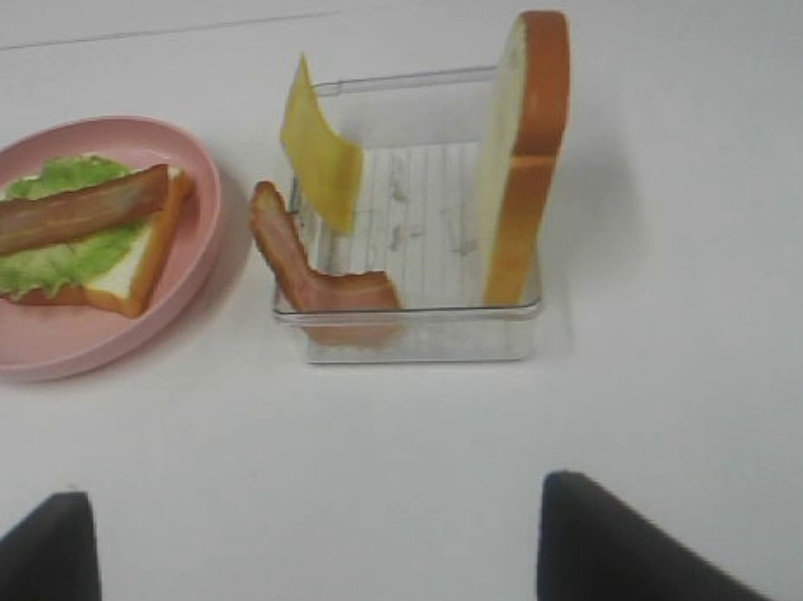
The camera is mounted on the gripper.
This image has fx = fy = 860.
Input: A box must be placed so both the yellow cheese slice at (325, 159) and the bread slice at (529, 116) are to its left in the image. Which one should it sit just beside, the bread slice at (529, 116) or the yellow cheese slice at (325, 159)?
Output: the bread slice
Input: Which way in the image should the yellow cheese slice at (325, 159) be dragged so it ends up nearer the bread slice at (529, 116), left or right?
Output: right
